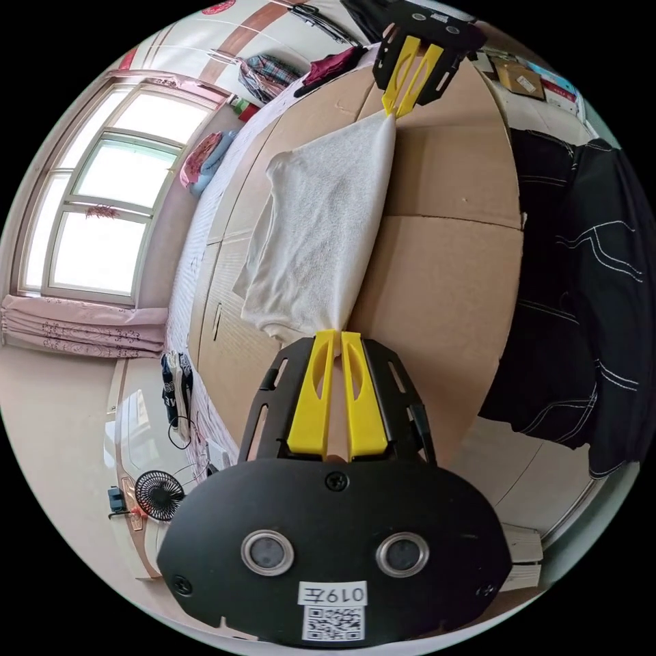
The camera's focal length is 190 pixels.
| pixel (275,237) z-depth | 35 centimeters. |
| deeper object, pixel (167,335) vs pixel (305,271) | Pixel (167,335). |
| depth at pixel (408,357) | 22 centimeters. |
